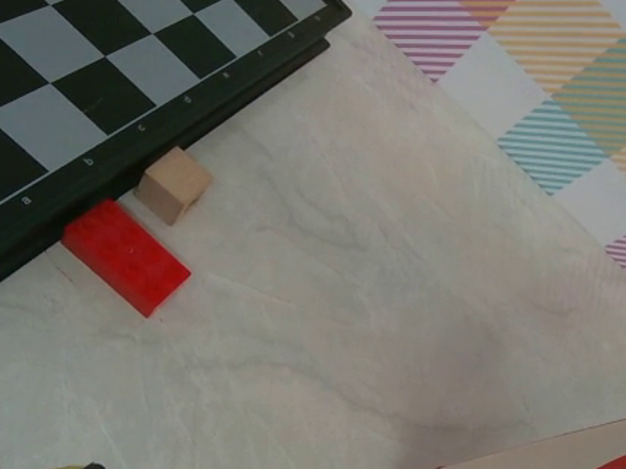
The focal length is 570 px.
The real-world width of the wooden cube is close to 0.040 m.
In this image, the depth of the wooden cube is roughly 0.336 m.
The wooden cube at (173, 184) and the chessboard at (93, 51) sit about 0.089 m from each other.
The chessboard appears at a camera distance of 0.329 m.
